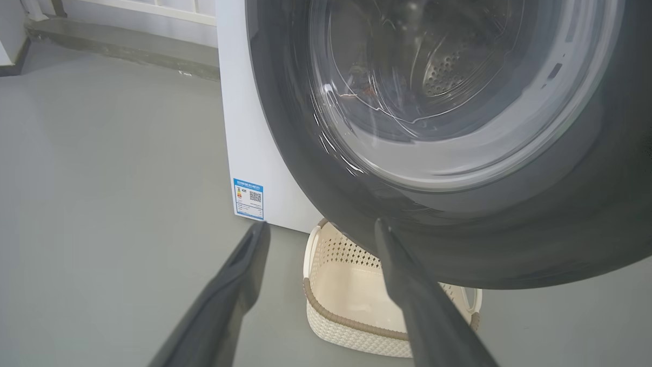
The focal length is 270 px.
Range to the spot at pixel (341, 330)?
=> The spot at pixel (341, 330) sits about 39.1 centimetres away.
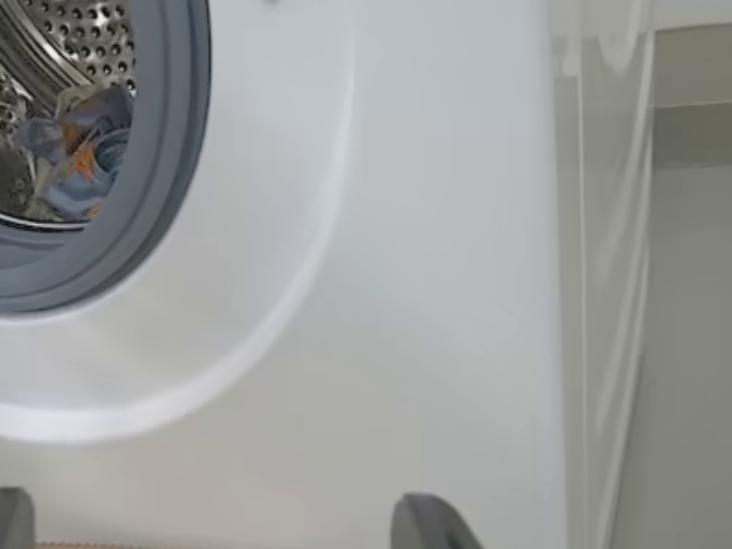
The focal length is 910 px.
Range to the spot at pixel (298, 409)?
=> The spot at pixel (298, 409) sits about 41.4 centimetres away.
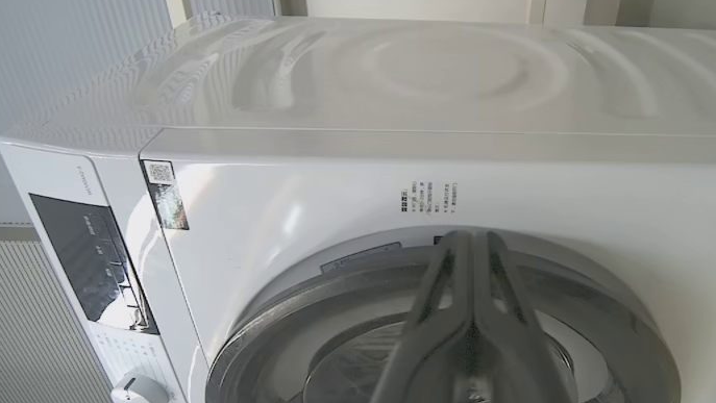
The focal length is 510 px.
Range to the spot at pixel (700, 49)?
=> The spot at pixel (700, 49) sits about 55.9 centimetres away.
